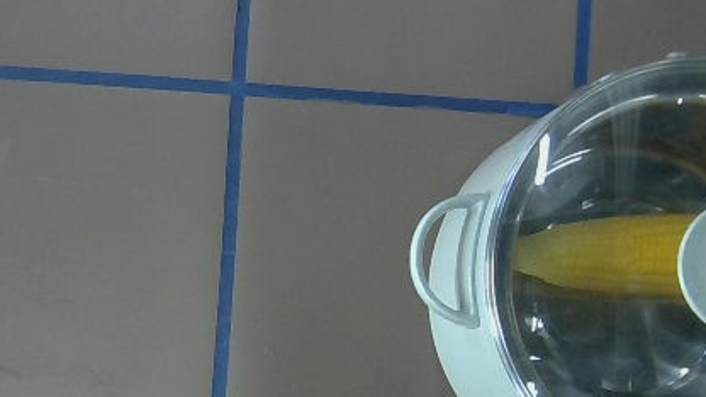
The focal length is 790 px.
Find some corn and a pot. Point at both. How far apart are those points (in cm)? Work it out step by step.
Corn: pixel (615, 255), depth ≈ 46.2 cm
Pot: pixel (603, 285), depth ≈ 47.4 cm
Offset across the image ≈ 1.8 cm
Depth offset = 47.4 − 46.2 = 1.2 cm
Straight-line distance = √(offset across the image² + depth offset²) = √(1.8² + 1.2²) = 2.2 cm
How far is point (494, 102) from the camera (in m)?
0.558
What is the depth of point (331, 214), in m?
0.549
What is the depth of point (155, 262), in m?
0.543
